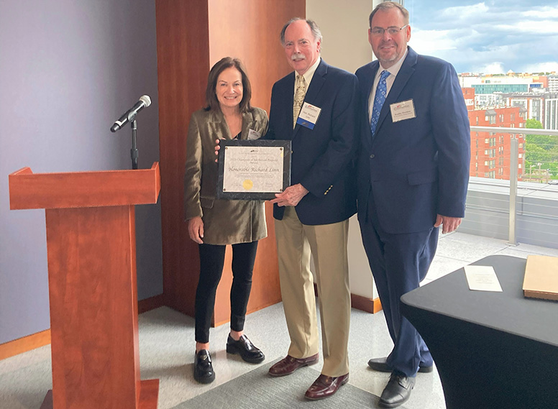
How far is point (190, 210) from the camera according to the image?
2629 mm

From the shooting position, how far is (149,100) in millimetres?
2293

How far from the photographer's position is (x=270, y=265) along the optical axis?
382 centimetres

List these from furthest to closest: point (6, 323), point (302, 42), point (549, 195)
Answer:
point (549, 195), point (6, 323), point (302, 42)

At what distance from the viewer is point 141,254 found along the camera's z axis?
371cm

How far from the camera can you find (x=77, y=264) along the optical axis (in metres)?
2.05

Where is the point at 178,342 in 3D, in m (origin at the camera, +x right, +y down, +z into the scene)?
(-0.64, 0.88, 3.23)

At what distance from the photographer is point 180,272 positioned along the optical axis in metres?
3.69

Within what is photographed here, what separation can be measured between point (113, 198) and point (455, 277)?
131 cm

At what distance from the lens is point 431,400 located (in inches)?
98.4

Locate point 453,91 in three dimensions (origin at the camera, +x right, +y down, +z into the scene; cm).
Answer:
(80, -52, 232)

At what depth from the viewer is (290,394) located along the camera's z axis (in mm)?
2553

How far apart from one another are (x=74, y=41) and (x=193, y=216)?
1.48 metres

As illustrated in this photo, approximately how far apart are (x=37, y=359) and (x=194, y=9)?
2381 mm

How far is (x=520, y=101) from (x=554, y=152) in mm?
576

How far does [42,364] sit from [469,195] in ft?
12.9

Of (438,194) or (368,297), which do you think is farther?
(368,297)

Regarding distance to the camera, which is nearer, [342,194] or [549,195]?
[342,194]

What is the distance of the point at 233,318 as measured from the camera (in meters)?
3.03

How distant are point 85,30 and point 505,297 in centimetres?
292

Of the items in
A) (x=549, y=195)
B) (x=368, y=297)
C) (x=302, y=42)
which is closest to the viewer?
(x=302, y=42)

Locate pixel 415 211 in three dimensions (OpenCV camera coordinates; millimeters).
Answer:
(641, 34, 2389)
